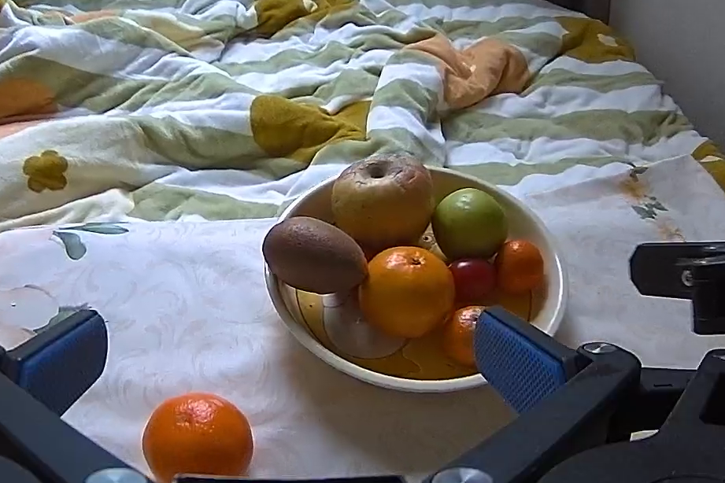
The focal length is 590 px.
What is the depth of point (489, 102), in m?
0.919
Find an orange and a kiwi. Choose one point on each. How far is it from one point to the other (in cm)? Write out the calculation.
Orange: at (409, 290), depth ≈ 32.5 cm
Kiwi: at (309, 255), depth ≈ 32.7 cm
Gap in the image plane ≈ 6.1 cm
Depth gap = 32.7 - 32.5 = 0.2 cm
Straight-line distance = √(gap in the image plane² + depth gap²) = √(6.1² + 0.2²) = 6.1 cm
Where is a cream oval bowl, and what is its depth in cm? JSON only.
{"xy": [335, 315], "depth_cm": 36.3}
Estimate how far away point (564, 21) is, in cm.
112.0
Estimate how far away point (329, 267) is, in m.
0.327
